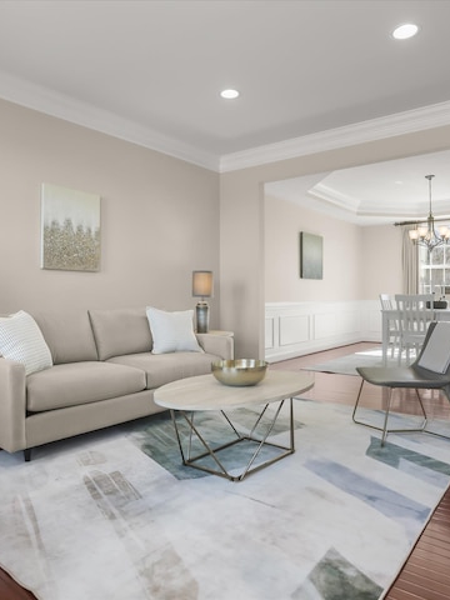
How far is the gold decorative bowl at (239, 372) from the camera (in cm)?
269.1
